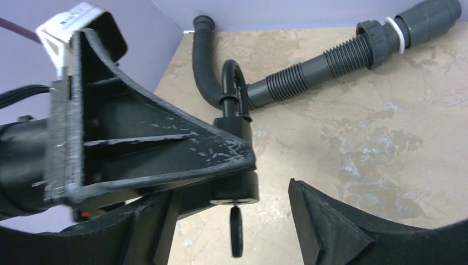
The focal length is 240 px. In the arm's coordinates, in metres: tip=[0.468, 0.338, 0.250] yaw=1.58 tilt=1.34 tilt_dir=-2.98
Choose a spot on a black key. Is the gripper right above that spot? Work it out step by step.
Black key: pixel (236, 232)
Going straight down, the gripper lands at: (234, 194)
Error right in the picture ≈ 0.003 m
Error up in the picture ≈ -0.023 m
Picture right, in the arm's axes = (cos(yaw), sin(yaw)) = (cos(1.58), sin(1.58)) = (-0.009, 1.000)
Picture up, in the arm's axes = (-sin(yaw), cos(yaw)) = (-1.000, -0.009)
Move = error right × picture right + error up × picture up = 0.003 × (-0.009, 1.000) + (-0.023) × (-1.000, -0.009) = (0.023, 0.003) m
Goal = tip + move = (0.468, 0.338) + (0.023, 0.003) = (0.491, 0.341) m
Length of the move = √(0.023² + 0.003²) = 0.023 m
Lined up (within 0.02 m)? 0.023 ≥ 0.02, so no
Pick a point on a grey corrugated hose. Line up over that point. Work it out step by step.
Grey corrugated hose: pixel (326, 63)
Going straight down, the gripper lands at: (234, 194)
Error right in the picture ≈ 0.062 m
Error up in the picture ≈ 0.231 m
Picture right, in the arm's axes = (cos(yaw), sin(yaw)) = (cos(1.58), sin(1.58)) = (-0.009, 1.000)
Picture up, in the arm's axes = (-sin(yaw), cos(yaw)) = (-1.000, -0.009)
Move = error right × picture right + error up × picture up = 0.062 × (-0.009, 1.000) + 0.231 × (-1.000, -0.009) = (-0.232, 0.060) m
Goal = tip + move = (0.468, 0.338) + (-0.232, 0.060) = (0.236, 0.398) m
Length of the move = √((-0.232)² + 0.060²) = 0.240 m
Lined up before moving (within 0.02 m)? 0.240 ≥ 0.02, so no
